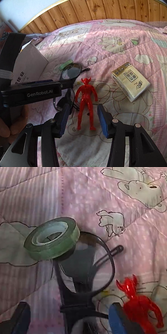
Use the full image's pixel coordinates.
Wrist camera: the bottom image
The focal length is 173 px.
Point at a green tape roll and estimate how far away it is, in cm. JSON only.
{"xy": [52, 241], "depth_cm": 13.6}
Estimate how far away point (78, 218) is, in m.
0.180
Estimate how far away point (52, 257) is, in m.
0.136
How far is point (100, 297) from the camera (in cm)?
15.3
